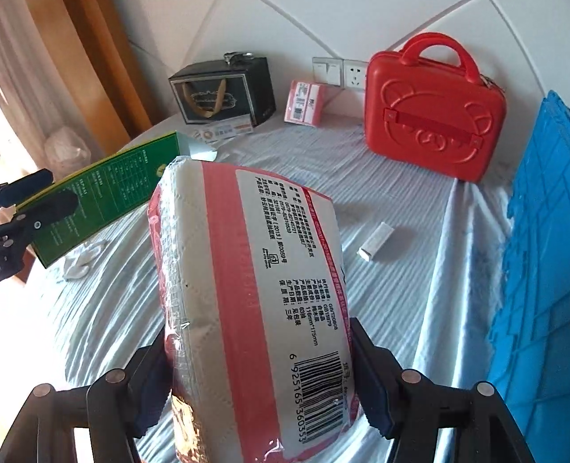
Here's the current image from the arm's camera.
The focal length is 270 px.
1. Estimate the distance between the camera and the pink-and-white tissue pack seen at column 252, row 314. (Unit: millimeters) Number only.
83
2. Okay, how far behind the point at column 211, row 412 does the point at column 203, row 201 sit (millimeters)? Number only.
23
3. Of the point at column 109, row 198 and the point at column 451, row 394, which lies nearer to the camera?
point at column 451, row 394
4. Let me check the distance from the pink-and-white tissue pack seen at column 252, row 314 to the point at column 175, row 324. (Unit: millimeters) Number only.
24
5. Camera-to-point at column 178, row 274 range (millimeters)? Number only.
77
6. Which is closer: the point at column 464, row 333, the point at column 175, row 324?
point at column 175, row 324
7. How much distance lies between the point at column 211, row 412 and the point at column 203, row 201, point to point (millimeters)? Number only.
68
